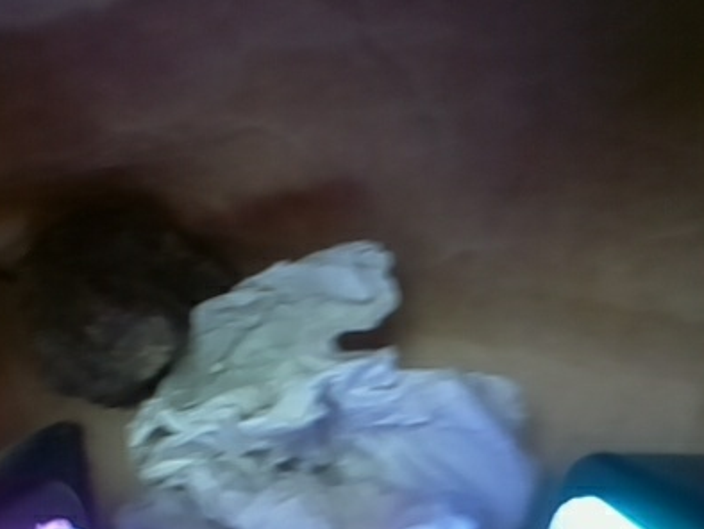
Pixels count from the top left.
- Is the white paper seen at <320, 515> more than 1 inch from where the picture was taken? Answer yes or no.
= Yes.
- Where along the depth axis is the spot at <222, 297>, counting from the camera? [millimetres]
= 90
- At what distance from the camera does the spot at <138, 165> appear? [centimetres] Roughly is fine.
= 9
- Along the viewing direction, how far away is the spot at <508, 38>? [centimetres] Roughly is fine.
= 8
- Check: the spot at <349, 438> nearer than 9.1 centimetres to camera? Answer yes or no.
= Yes.
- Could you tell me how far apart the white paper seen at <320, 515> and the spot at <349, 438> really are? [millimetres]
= 10
